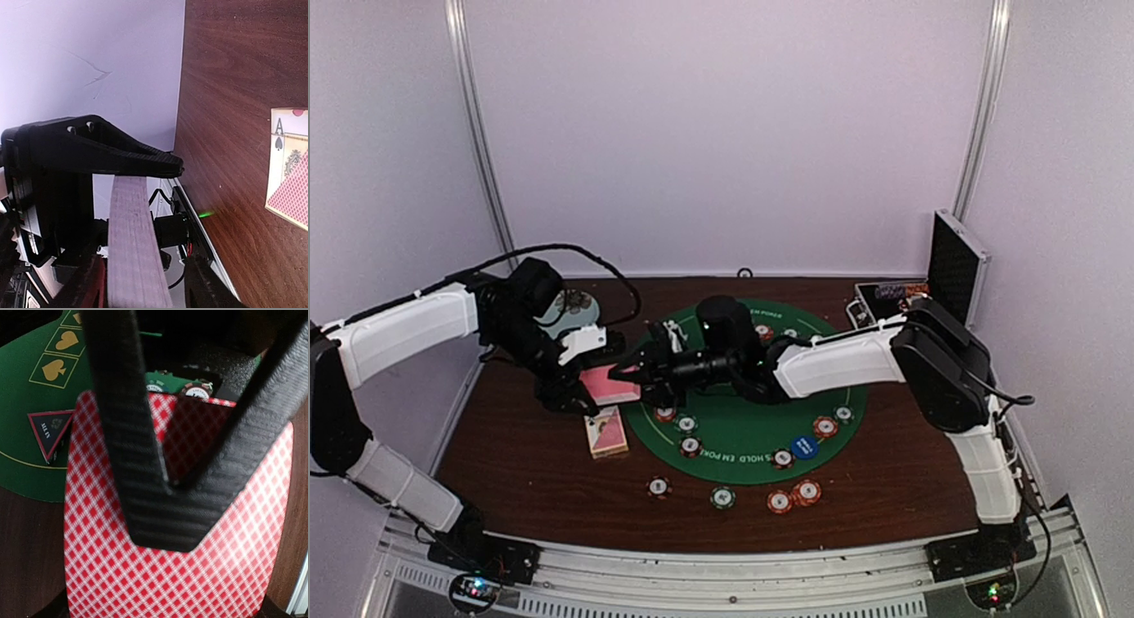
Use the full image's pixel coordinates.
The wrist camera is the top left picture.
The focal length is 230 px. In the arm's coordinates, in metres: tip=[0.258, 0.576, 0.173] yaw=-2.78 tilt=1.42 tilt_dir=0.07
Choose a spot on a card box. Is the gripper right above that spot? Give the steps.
Card box: at (302, 168)
Spot straight below the gripper: (143, 266)
Offset right in the image ≈ -0.037 m (measured in the arm's xy plane; from this camera angle, the point appears right of the landing spot)
Offset up in the image ≈ 0.027 m
Image right, in the arm's axes = (cos(yaw), sin(yaw)) = (cos(-2.78), sin(-2.78)) = (-0.935, -0.354)
Image up, in the arm's axes = (-sin(yaw), cos(yaw)) = (0.354, -0.935)
Move = offset right * image right + offset up * image up = -0.037 * (-0.935, -0.354) + 0.027 * (0.354, -0.935) = (0.044, -0.012) m
Goal = tip + move = (0.258, 0.576) + (0.044, -0.012) = (0.302, 0.564) m
Length of the move = sqrt(0.044^2 + (-0.012)^2) = 0.046 m
Lined up (within 0.02 m)? 0.046 >= 0.02, so no
